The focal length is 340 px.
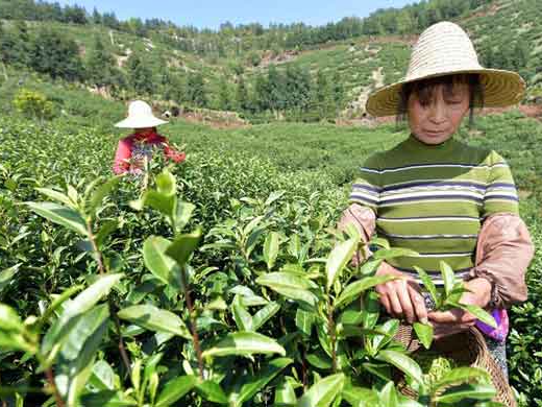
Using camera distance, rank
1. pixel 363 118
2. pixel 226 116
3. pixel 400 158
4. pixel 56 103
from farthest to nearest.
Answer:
pixel 226 116 → pixel 363 118 → pixel 56 103 → pixel 400 158

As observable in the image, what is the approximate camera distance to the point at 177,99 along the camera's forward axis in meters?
52.1

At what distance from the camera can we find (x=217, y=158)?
13.2 ft

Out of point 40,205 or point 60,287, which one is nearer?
point 40,205

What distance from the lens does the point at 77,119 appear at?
24144 millimetres

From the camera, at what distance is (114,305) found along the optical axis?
102 cm

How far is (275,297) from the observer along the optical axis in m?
1.10

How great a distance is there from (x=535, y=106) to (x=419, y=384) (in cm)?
3486

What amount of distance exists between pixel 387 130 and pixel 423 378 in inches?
1061

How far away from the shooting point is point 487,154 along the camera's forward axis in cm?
146

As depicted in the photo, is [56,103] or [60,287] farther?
[56,103]

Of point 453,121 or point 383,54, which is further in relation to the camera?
point 383,54

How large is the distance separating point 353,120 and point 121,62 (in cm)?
5269

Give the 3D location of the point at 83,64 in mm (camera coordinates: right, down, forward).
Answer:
(-28757, -21541, 55239)

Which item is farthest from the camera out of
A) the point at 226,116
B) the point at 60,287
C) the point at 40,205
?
the point at 226,116

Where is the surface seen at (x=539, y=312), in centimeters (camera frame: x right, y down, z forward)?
(190, 77, 231)

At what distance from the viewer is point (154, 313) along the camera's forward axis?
2.01ft

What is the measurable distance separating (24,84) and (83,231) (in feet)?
143

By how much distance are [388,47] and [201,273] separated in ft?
279

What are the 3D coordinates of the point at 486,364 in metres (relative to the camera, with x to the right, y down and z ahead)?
(0.61, 0.46, 0.94)

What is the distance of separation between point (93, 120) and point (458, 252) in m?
26.8

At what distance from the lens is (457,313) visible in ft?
3.43

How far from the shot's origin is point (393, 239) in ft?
4.95
